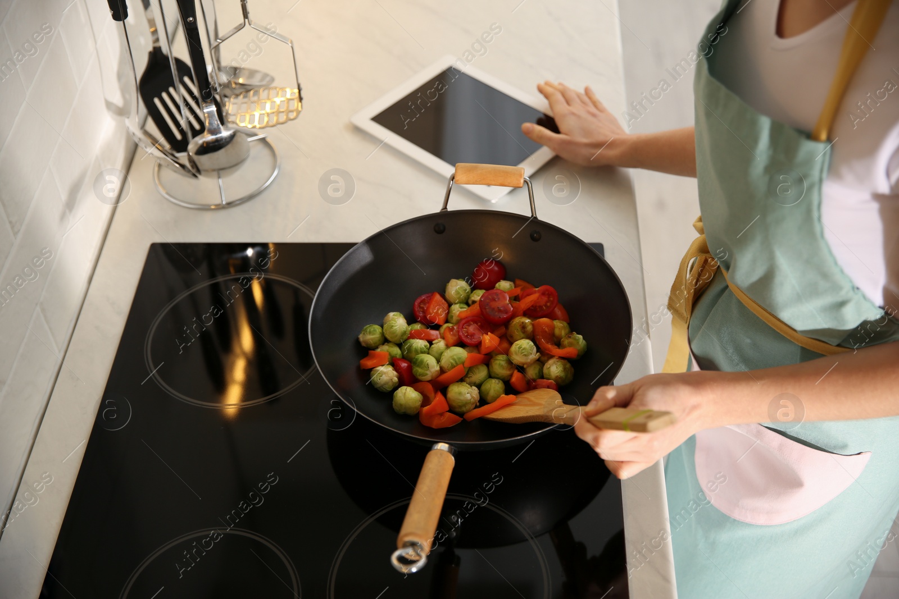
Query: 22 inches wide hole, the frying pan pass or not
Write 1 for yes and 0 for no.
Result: 1
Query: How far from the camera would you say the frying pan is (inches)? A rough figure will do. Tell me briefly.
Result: About 38 inches from the camera.
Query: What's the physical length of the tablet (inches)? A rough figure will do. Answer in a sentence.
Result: I'd say 10 inches.
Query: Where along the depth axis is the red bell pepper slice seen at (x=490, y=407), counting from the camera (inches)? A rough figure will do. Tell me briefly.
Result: Looks like 33 inches.
